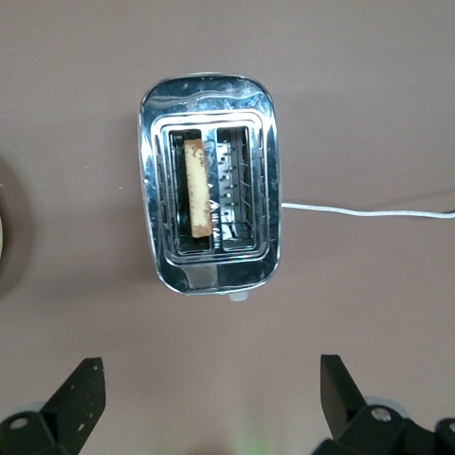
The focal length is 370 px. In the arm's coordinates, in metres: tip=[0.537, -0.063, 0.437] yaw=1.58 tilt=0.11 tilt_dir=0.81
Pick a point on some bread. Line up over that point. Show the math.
Bread: at (199, 201)
Spot straight below the gripper: (207, 237)
Gap right in the picture ≈ -0.008 m
Gap up in the picture ≈ 0.041 m
Picture right, in the arm's axes = (cos(yaw), sin(yaw)) = (cos(1.58), sin(1.58)) = (-0.009, 1.000)
Picture up, in the arm's axes = (-sin(yaw), cos(yaw)) = (-1.000, -0.009)
Move = gap right * picture right + gap up * picture up = -0.008 * (-0.009, 1.000) + 0.041 * (-1.000, -0.009) = (-0.041, -0.008) m
New position = tip + move = (0.537, -0.063) + (-0.041, -0.008) = (0.496, -0.071) m
Length of the move = sqrt((-0.041)^2 + (-0.008)^2) = 0.042 m
Lined up before the move (within 0.02 m)? 0.042 >= 0.02, so no
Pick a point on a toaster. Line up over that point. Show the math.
Toaster: at (212, 185)
Spot straight below the gripper: (207, 237)
Gap right in the picture ≈ 0.008 m
Gap up in the picture ≈ 0.059 m
Picture right, in the arm's axes = (cos(yaw), sin(yaw)) = (cos(1.58), sin(1.58)) = (-0.009, 1.000)
Picture up, in the arm's axes = (-sin(yaw), cos(yaw)) = (-1.000, -0.009)
Move = gap right * picture right + gap up * picture up = 0.008 * (-0.009, 1.000) + 0.059 * (-1.000, -0.009) = (-0.059, 0.007) m
New position = tip + move = (0.537, -0.063) + (-0.059, 0.007) = (0.478, -0.056) m
Length of the move = sqrt((-0.059)^2 + 0.007^2) = 0.059 m
Lined up before the move (within 0.02 m)? 0.059 >= 0.02, so no
